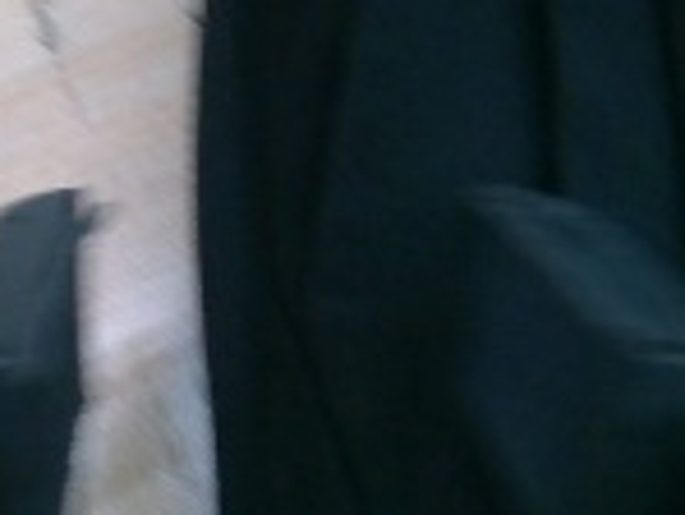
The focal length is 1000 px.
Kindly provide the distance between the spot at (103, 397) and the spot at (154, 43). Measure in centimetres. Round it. The distance is about 5 centimetres.
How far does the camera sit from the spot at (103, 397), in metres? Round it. That's 0.12 metres.
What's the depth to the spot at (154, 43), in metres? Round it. 0.14 metres, roughly.
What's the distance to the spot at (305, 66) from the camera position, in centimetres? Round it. It's roughly 13 centimetres from the lens.
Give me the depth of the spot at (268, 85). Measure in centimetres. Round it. I'd estimate 13 centimetres.
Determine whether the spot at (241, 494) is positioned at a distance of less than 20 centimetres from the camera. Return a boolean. true
